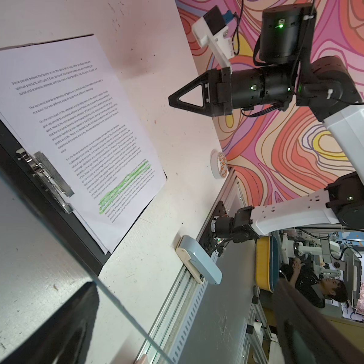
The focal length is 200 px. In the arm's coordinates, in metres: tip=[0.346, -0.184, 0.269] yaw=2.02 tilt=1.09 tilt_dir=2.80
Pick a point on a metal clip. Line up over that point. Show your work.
Metal clip: pixel (51, 176)
Spot straight below the gripper: (4, 255)
Gap right in the picture ≈ 0.038 m
Gap up in the picture ≈ 0.095 m
Picture right, in the arm's axes = (cos(yaw), sin(yaw)) = (cos(2.02), sin(2.02)) = (-0.434, 0.901)
Picture up, in the arm's axes = (-sin(yaw), cos(yaw)) = (-0.901, -0.434)
Move = gap right × picture right + gap up × picture up = 0.038 × (-0.434, 0.901) + 0.095 × (-0.901, -0.434) = (-0.102, -0.007) m
New position = tip + move = (0.346, -0.184) + (-0.102, -0.007) = (0.244, -0.191) m
Length of the move = √((-0.102)² + (-0.007)²) = 0.102 m
Lined up to begin with (within 0.02 m)? 0.102 ≥ 0.02, so no
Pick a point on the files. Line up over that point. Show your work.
Files: pixel (78, 126)
Spot straight below the gripper: (4, 255)
Gap right in the picture ≈ 0.069 m
Gap up in the picture ≈ 0.178 m
Picture right, in the arm's axes = (cos(yaw), sin(yaw)) = (cos(2.02), sin(2.02)) = (-0.434, 0.901)
Picture up, in the arm's axes = (-sin(yaw), cos(yaw)) = (-0.901, -0.434)
Move = gap right × picture right + gap up × picture up = 0.069 × (-0.434, 0.901) + 0.178 × (-0.901, -0.434) = (-0.190, -0.015) m
New position = tip + move = (0.346, -0.184) + (-0.190, -0.015) = (0.156, -0.199) m
Length of the move = √((-0.190)² + (-0.015)²) = 0.191 m
Lined up to begin with (within 0.02 m)? 0.191 ≥ 0.02, so no
